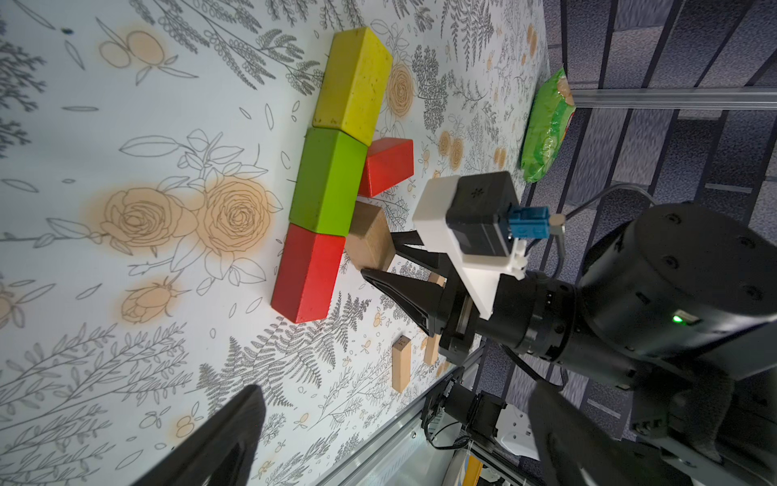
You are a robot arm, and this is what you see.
Query: the yellow block at (360, 61), width
(in inches)
Result: approximately 1.6 in
Query: Would a 6.9 in slot accommodate the green crisp bag at (554, 103) widthwise? True or false?
Result: true
Query: Measure the width of the green block at (333, 152) from the image. (in inches)
Result: approximately 1.6 in
